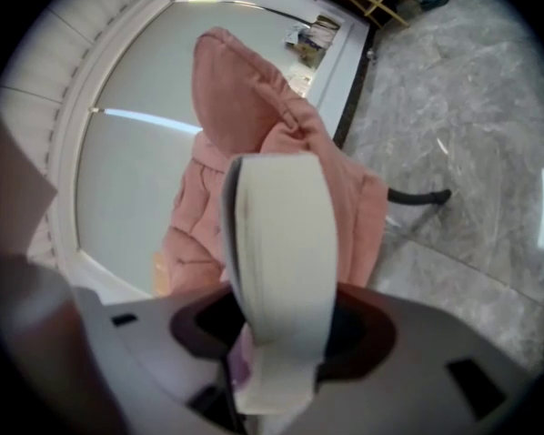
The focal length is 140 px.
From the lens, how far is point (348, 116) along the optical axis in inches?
29.73

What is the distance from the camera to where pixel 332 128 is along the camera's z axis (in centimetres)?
77.7

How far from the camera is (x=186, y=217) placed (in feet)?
1.968

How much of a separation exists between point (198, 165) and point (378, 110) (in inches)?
40.60

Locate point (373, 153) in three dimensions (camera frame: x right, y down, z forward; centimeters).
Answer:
(50.2, -32.0, 53.9)

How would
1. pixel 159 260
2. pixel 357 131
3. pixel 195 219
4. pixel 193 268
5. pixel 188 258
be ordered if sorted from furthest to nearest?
1. pixel 159 260
2. pixel 357 131
3. pixel 195 219
4. pixel 188 258
5. pixel 193 268

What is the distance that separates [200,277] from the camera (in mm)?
391

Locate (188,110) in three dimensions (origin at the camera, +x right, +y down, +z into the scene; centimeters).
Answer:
(-63.4, -79.0, 77.7)

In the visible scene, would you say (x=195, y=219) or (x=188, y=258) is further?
(x=195, y=219)

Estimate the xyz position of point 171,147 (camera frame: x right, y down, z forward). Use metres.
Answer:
(-0.766, -0.518, 0.840)

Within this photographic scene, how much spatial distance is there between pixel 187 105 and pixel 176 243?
100.0 cm

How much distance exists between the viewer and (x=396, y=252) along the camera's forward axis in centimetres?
34.1

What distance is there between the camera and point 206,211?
0.587 metres

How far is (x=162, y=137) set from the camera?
0.806 meters

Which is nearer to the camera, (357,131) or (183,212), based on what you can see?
(183,212)

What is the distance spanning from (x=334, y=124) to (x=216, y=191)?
0.870 m

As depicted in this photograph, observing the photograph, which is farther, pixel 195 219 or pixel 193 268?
pixel 195 219

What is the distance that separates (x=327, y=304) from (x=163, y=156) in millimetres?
1277

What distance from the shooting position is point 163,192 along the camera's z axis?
0.922m

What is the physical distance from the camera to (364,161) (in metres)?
0.595

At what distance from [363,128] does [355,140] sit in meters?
0.090

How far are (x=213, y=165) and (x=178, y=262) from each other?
0.426m

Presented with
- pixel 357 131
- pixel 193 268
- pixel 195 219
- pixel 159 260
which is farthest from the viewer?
pixel 159 260
